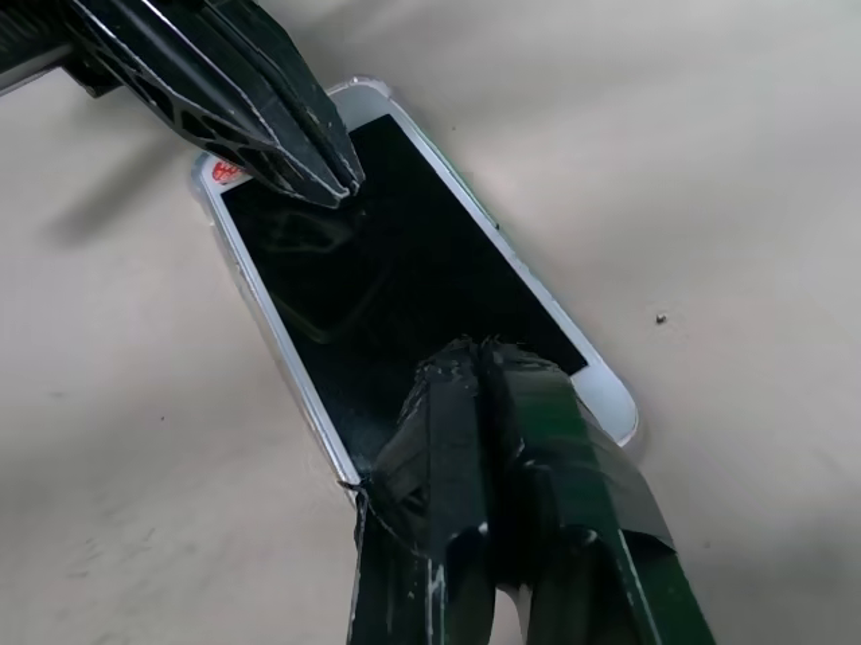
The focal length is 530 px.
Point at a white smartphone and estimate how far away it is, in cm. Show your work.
Pixel: (359, 281)
Endpoints: (282, 368), (512, 249)
Apparent size = sqrt((512 - 282)^2 + (368 - 249)^2) = 259 px
Real size ≈ 5.9 cm
Depth = focal length * real size / apparent size = 530 * 5.9 / 259 = 12.1 cm
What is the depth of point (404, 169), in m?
0.134
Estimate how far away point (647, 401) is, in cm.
10.9
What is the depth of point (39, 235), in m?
0.139
